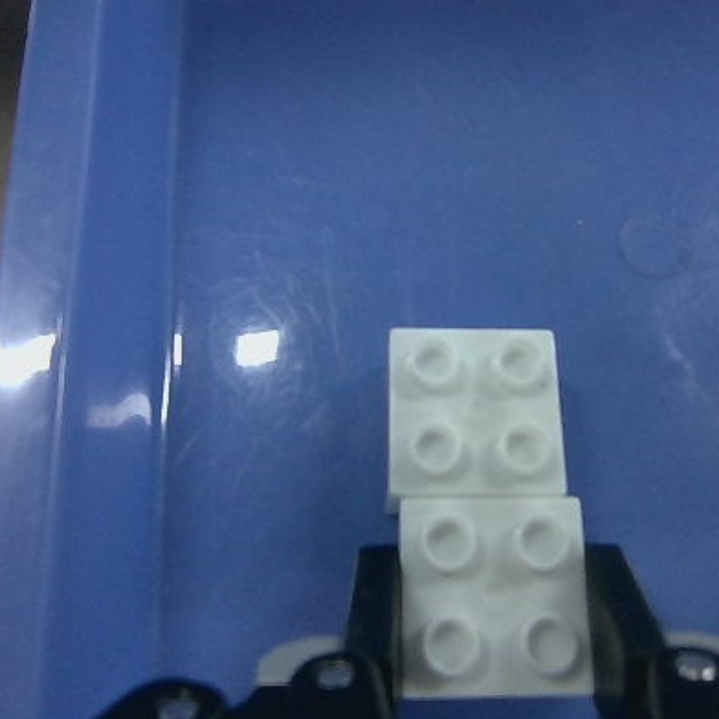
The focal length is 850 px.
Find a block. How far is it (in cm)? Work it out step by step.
Position in the image: (494, 580)
Endpoints: (493, 499), (499, 695)
Apparent span = √((499 - 493)² + (695 - 499)²) = 196 px
Physical span ≈ 3.0 cm
Depth = focal length × physical span / apparent span = 850 × 3.0 / 196 = 13.0 cm
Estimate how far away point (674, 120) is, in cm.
21.1
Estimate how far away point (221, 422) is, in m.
0.171
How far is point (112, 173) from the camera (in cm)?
17.4
